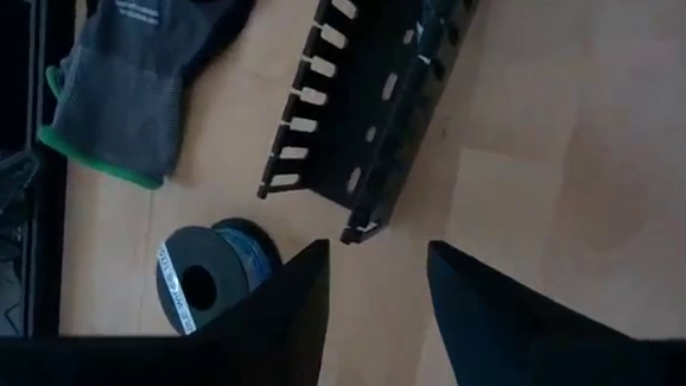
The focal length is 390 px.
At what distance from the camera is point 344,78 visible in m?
0.197

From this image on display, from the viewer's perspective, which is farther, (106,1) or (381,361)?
(106,1)

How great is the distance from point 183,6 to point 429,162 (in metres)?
0.164

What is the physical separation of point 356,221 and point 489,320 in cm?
10.2

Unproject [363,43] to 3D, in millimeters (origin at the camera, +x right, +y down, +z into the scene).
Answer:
(10, -75, 192)

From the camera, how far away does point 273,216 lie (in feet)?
0.749

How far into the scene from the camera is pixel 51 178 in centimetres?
30.3

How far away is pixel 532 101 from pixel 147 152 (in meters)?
0.220

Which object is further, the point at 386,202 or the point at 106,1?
the point at 106,1

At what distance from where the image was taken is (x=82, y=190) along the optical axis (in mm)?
304

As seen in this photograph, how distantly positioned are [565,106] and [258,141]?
0.525ft

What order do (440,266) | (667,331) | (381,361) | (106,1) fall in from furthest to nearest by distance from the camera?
1. (106,1)
2. (381,361)
3. (667,331)
4. (440,266)

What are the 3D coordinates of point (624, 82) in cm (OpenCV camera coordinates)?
(11.3, -4.4, 15.0)

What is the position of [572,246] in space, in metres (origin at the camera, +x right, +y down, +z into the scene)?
(0.099, 0.023, 0.163)

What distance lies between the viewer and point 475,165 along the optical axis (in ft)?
0.581

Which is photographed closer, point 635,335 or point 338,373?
point 635,335

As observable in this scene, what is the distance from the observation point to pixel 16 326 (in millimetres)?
327

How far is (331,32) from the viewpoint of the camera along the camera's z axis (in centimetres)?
19.9

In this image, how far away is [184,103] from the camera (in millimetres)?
251

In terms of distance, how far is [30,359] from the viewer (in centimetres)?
3.5

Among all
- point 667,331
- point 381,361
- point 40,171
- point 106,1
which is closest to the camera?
point 667,331

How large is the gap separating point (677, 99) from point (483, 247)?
0.309ft

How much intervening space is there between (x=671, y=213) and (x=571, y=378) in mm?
140
